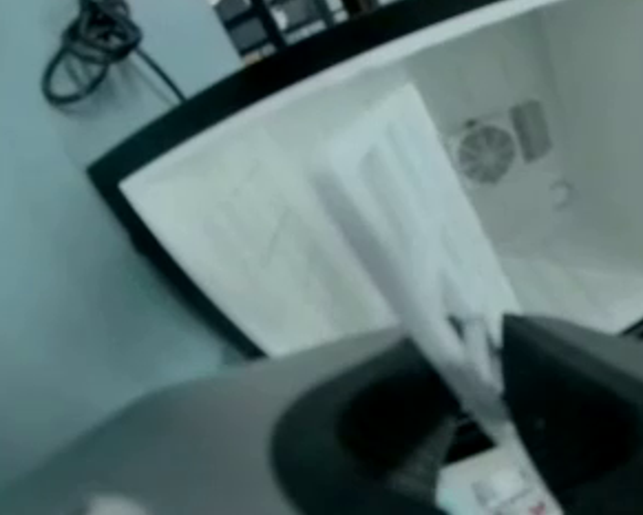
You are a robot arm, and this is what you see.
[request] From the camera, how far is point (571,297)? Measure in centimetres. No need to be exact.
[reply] roughly 34 centimetres
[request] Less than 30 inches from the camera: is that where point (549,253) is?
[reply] yes
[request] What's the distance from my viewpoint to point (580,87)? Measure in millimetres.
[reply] roughly 257 millimetres
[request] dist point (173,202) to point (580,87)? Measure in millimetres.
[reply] roughly 404 millimetres
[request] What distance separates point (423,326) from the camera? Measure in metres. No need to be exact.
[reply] roughly 0.09 metres
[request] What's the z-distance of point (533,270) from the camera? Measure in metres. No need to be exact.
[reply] roughly 0.40 metres
